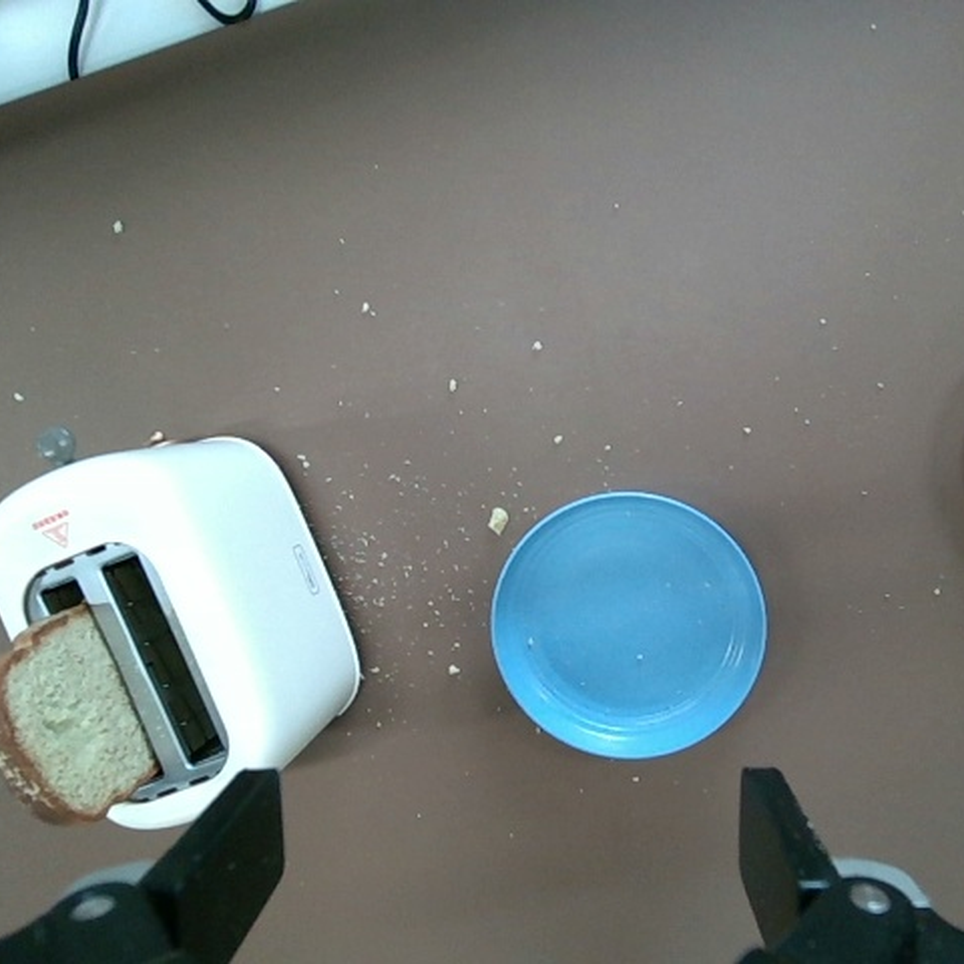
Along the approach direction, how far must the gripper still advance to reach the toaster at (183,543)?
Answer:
around 10.9 inches
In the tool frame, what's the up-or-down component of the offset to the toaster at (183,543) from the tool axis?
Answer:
0.3 inches up
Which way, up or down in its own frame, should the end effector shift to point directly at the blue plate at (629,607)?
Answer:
down
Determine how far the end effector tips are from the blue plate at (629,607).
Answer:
around 16.5 inches
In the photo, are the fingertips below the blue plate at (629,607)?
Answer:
yes
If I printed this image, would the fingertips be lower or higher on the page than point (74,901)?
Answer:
higher
